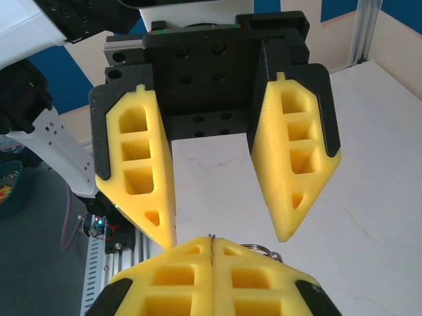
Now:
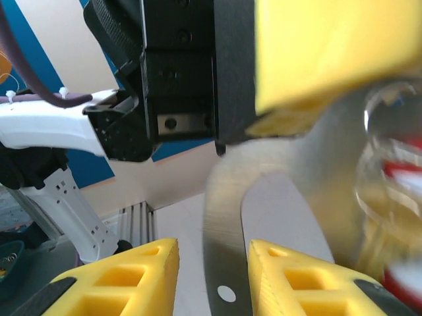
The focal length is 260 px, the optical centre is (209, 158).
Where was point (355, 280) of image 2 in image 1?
on the gripper
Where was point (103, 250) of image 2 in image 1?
[89, 184]
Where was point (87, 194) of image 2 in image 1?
[76, 117]
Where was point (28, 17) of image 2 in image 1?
out of view
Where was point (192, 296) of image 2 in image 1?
[178, 221]
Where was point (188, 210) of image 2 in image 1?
hidden
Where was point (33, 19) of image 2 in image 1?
out of view
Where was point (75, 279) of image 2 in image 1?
on the gripper
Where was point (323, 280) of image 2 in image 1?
on the gripper
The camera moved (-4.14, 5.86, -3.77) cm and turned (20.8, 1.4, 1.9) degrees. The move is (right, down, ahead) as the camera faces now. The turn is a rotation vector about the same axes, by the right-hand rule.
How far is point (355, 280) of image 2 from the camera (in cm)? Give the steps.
Same point in image 1: it moves with the camera, so can't triangulate
Estimated depth ≈ 6.4 cm
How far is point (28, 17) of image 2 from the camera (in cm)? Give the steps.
Same point in image 1: out of view, so can't triangulate
Estimated depth ≈ 56.4 cm
